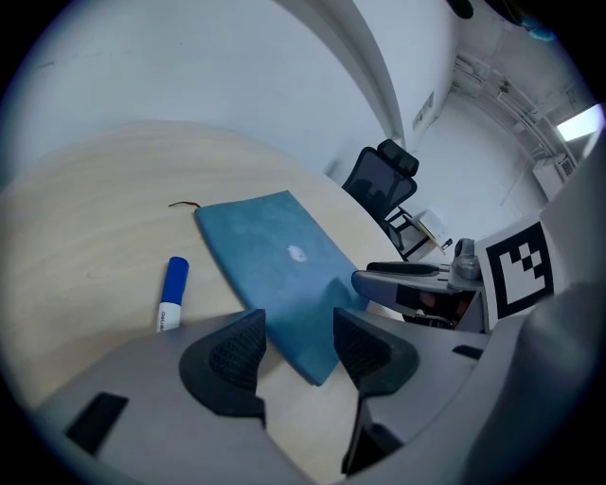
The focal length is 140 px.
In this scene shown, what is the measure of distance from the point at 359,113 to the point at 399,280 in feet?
4.406

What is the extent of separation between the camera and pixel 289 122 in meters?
0.649

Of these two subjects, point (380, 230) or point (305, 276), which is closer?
point (305, 276)

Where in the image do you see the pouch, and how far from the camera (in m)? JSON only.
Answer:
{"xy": [274, 275], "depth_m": 0.140}

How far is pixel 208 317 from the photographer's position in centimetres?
9.5

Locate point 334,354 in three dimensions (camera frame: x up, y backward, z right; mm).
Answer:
(-107, -112, 30)

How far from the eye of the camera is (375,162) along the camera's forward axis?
98.8cm

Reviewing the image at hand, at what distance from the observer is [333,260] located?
0.194 metres

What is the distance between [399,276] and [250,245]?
0.159 m

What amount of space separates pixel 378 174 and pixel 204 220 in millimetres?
1226

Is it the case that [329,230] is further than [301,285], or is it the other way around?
[329,230]

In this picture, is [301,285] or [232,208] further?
[232,208]

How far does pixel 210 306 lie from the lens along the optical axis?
101 millimetres

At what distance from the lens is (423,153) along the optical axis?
178.7 cm

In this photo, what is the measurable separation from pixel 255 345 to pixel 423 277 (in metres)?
0.154

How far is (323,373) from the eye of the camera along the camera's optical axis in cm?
9.4

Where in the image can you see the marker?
(171,294)

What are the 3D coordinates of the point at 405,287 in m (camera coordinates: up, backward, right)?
(-0.044, -0.113, 0.095)

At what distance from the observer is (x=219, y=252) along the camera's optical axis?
0.428 ft
